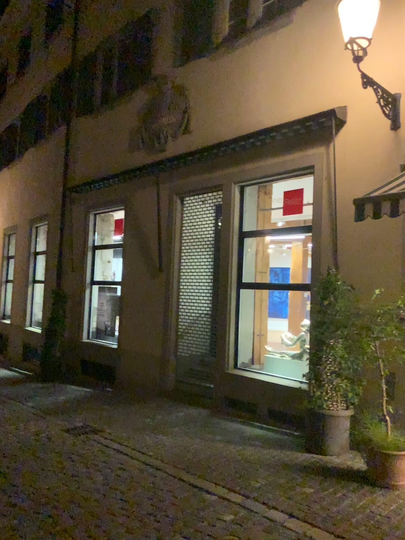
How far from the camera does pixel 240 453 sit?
4973 millimetres

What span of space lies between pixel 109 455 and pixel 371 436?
272 cm

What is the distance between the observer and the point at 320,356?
4922mm

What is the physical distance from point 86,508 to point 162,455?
51.3 inches

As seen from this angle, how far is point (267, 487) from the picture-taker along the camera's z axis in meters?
4.20

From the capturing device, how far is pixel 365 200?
14.0 feet

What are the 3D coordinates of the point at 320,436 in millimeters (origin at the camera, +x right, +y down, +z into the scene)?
(1259, 1826, 4746)

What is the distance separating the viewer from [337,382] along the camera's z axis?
15.1 feet

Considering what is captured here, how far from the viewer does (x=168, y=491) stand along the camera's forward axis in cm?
412

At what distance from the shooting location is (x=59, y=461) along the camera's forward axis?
4.62m

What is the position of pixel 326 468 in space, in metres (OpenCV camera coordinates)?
(1.26, 2.05, 4.49)

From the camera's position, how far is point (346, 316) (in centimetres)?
442

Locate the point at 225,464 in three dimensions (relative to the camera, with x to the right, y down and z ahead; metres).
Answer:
(0.25, 2.11, 4.72)

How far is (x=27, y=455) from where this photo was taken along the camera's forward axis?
15.5 ft
